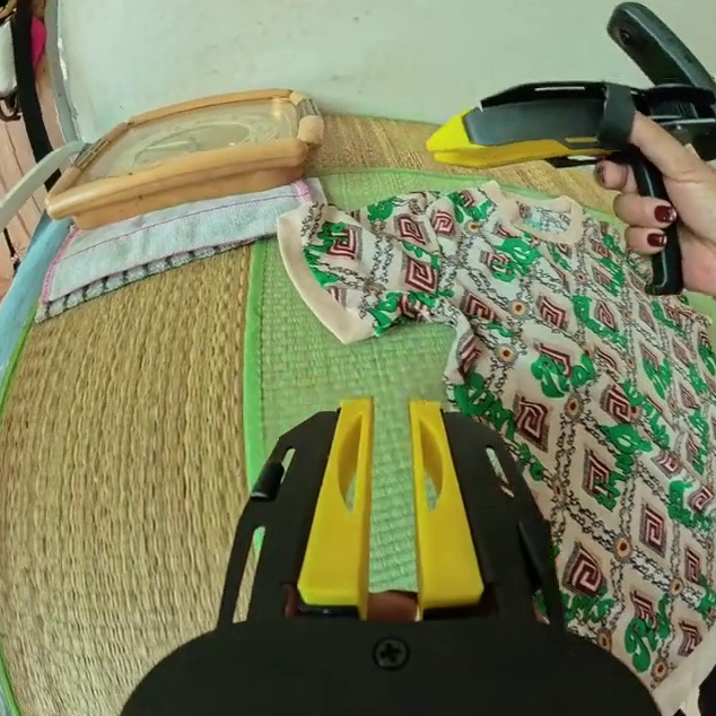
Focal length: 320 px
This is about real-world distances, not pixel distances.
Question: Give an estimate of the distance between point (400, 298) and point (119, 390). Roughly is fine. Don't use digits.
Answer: Three hundred fifteen millimetres.

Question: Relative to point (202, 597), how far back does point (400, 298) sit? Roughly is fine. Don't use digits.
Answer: One hundred fifty millimetres.

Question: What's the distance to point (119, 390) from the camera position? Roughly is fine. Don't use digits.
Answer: Two hundred eighty-two millimetres.

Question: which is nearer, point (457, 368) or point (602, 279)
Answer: Point (457, 368).

